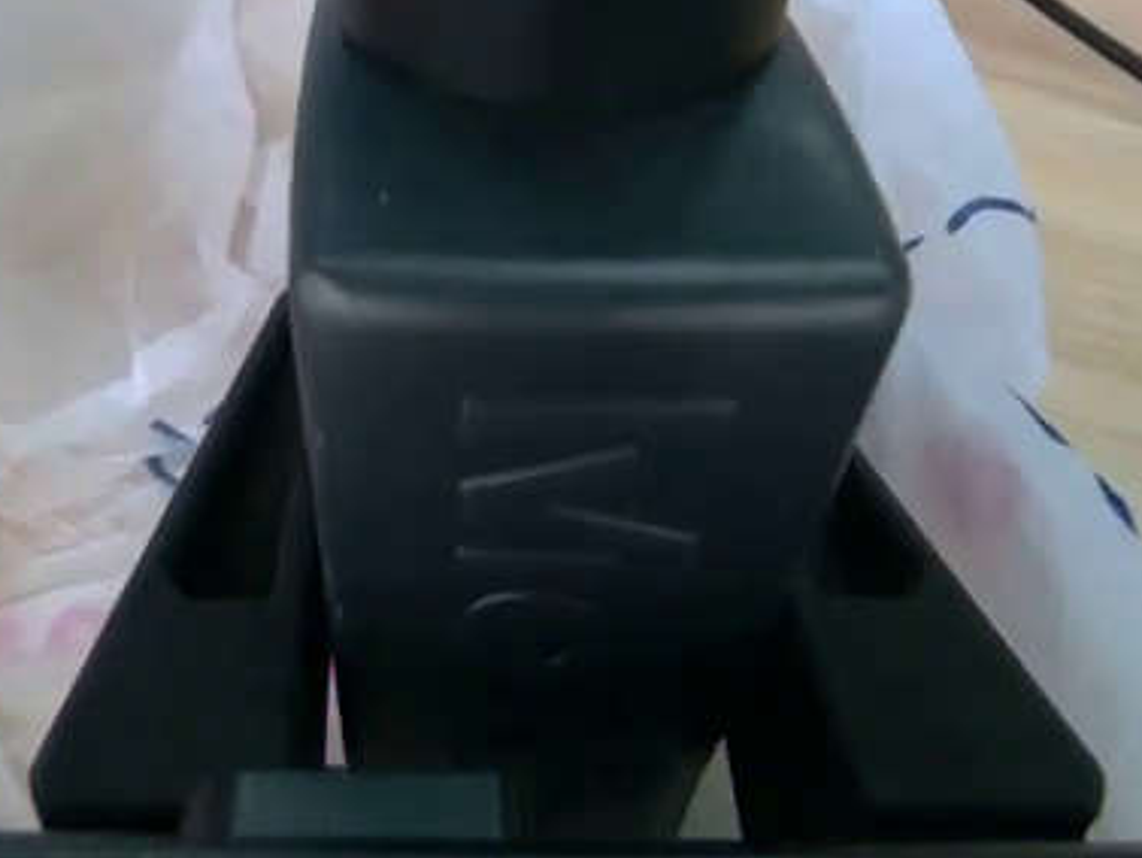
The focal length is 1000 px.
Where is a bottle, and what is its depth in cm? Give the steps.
Pixel: (604, 280)
Edges: (295, 316), (901, 316)
Apparent size = 901 − 295 = 606 px
Real size ≈ 3.3 cm
Distance = focal length × real size / apparent size = 1000 × 3.3 / 606 = 5.4 cm
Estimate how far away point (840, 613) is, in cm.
7.7
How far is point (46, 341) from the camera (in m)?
0.183
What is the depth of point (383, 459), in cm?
6.1
